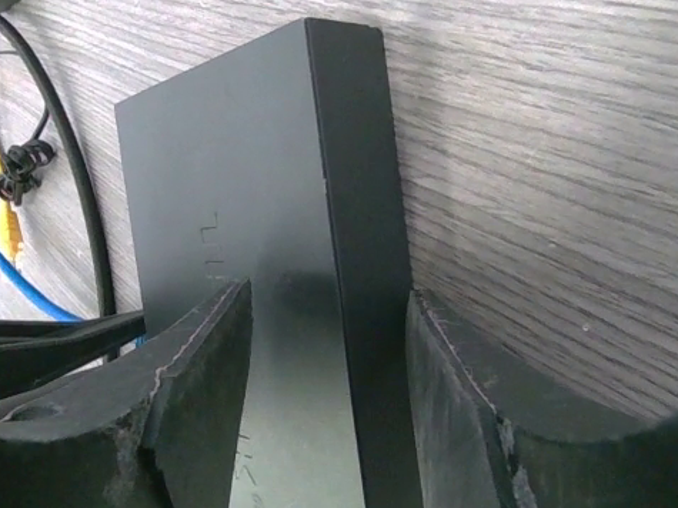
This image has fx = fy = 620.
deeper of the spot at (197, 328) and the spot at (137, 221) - The spot at (137, 221).
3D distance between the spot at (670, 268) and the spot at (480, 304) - 4cm.
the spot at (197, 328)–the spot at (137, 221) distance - 10cm.
